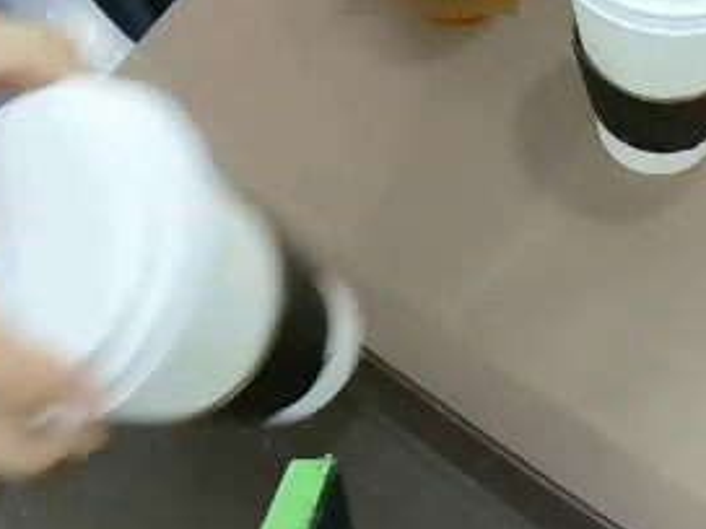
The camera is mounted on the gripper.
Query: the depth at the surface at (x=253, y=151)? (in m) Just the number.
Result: 0.50
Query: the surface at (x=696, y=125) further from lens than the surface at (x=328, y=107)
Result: no
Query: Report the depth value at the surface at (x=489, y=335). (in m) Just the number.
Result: 0.43
